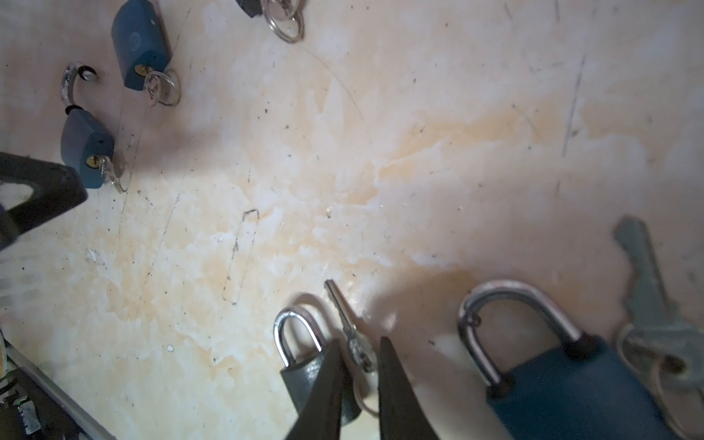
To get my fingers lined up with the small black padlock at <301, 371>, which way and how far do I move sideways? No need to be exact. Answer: Left by 1 inch
